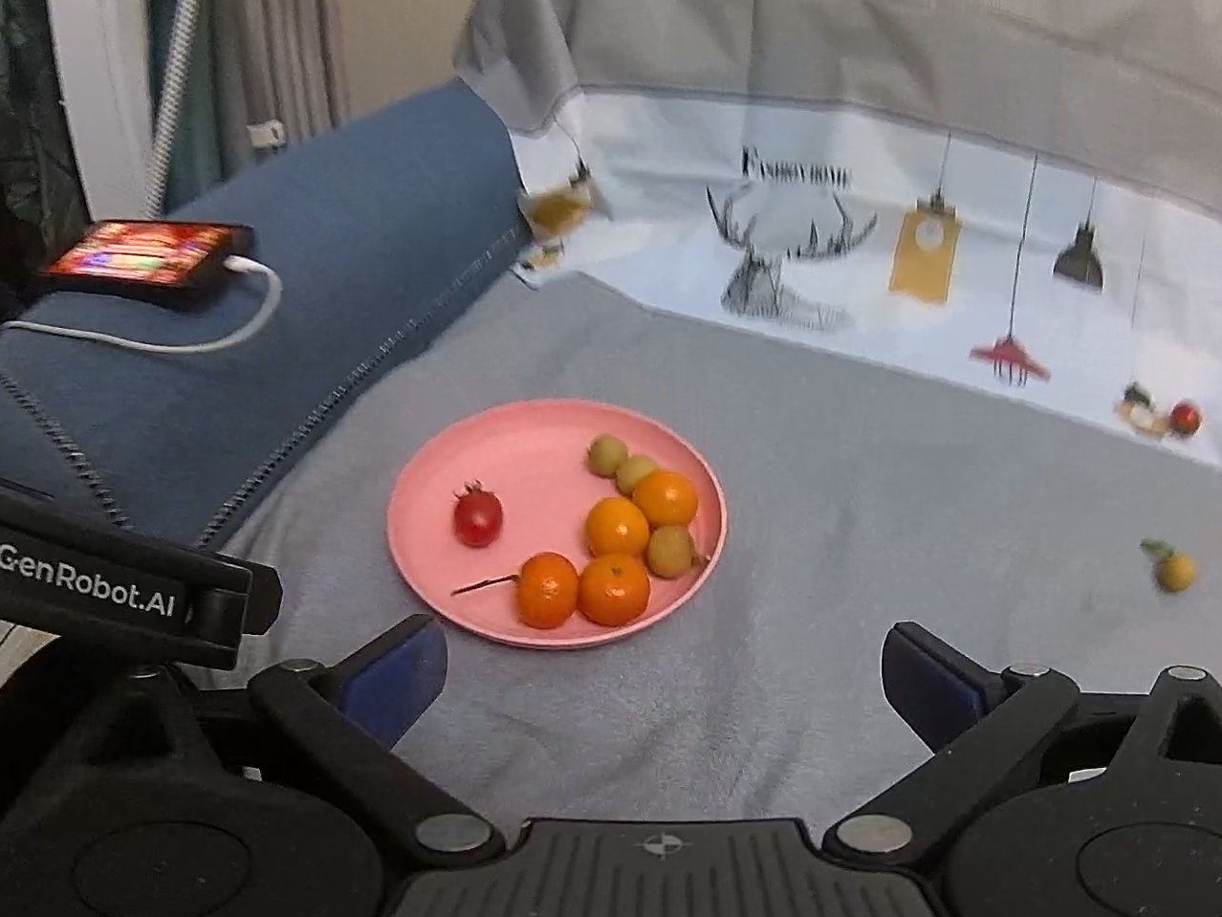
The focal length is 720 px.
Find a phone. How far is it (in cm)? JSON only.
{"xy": [164, 264], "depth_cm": 33.7}
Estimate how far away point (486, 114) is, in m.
0.646
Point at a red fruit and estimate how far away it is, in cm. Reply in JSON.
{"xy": [1185, 419], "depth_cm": 52.3}
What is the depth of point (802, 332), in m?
0.624
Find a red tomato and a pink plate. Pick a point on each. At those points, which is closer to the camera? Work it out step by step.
Red tomato: at (478, 510), depth ≈ 40.6 cm
Pink plate: at (526, 449), depth ≈ 47.4 cm
Comparison: 40.6 < 47.4
Closer: red tomato
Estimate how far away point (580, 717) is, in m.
0.336
